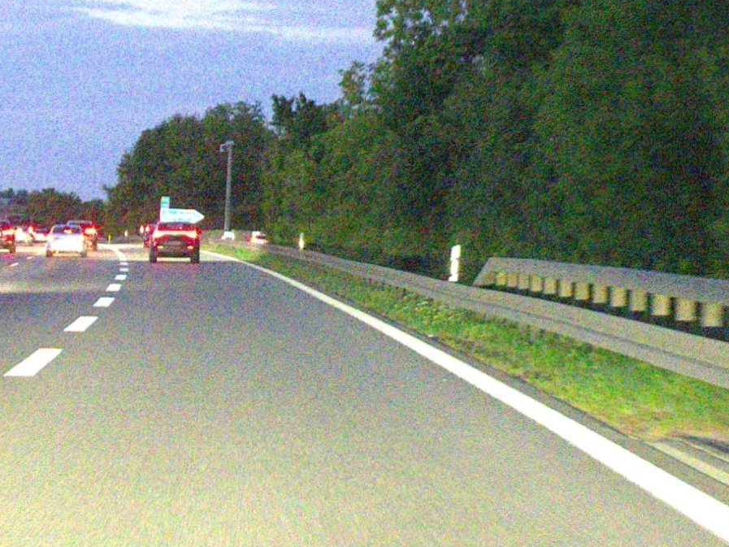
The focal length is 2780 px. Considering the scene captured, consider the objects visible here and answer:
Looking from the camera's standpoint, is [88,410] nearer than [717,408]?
No

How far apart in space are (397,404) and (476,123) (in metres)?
44.9

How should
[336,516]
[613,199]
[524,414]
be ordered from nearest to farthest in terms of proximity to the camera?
[336,516], [524,414], [613,199]

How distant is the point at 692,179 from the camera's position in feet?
119

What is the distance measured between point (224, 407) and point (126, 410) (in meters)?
0.86

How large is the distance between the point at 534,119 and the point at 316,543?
44.4m

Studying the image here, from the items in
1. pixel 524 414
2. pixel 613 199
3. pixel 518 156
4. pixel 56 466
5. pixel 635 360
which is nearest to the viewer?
pixel 56 466

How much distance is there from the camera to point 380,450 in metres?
18.9

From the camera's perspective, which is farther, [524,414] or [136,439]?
[524,414]

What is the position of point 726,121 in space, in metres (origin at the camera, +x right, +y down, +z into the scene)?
(4.55, -1.90, 35.20)

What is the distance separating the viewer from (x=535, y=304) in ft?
109

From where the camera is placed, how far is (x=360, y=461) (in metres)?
18.2

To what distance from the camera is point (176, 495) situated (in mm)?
15574

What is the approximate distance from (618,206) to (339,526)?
97.9 feet

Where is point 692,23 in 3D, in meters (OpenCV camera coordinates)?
(4.43, -3.36, 37.78)

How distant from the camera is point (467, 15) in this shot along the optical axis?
70.8 metres

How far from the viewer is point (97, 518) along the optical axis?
1446cm

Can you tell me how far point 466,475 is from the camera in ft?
56.2

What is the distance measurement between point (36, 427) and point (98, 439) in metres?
1.23

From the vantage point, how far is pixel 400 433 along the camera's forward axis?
2021 cm

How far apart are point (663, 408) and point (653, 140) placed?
1402cm

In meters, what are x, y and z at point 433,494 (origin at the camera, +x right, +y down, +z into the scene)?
(0.39, 1.25, 15.83)

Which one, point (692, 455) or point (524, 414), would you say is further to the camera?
point (524, 414)
